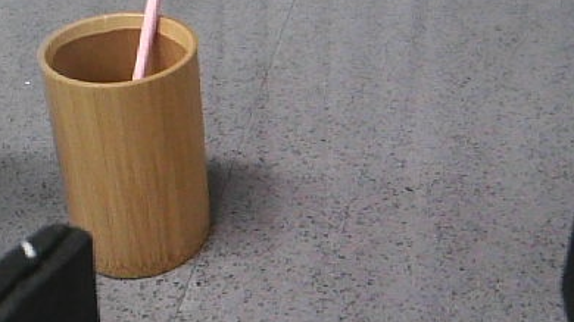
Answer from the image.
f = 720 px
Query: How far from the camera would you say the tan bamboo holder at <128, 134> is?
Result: 36.6 cm
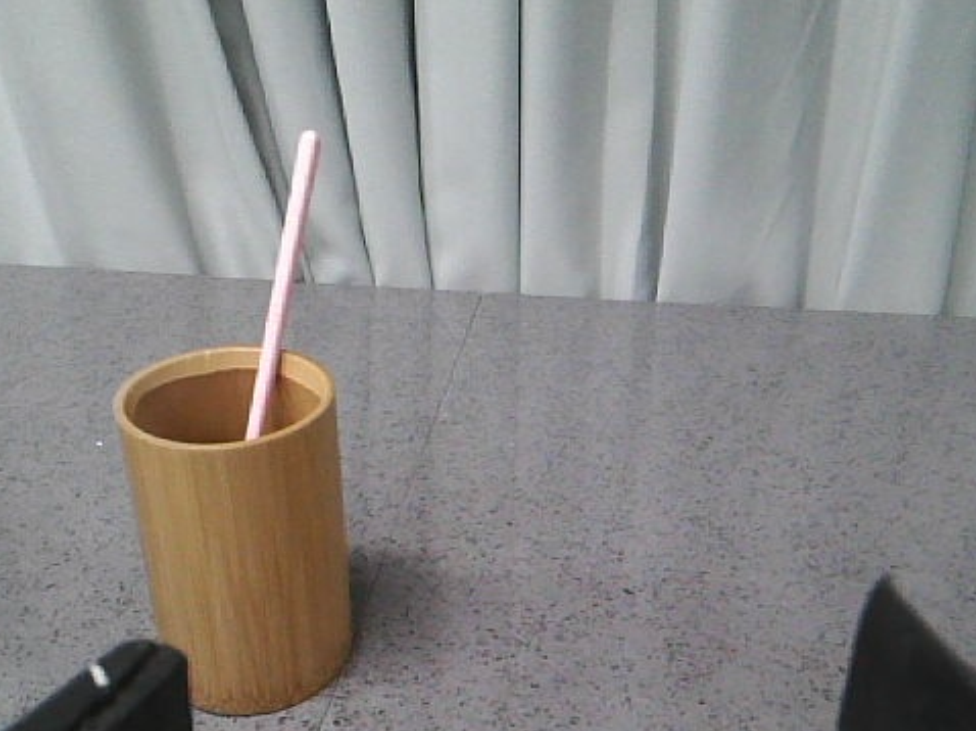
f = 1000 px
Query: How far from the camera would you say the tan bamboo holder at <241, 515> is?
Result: 36.7 cm
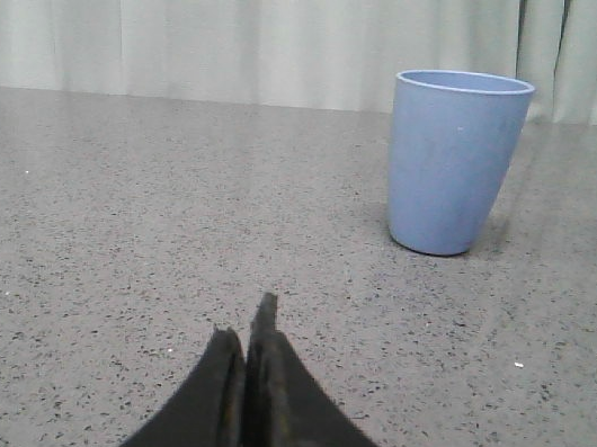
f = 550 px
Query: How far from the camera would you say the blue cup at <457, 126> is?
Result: 30.8 cm
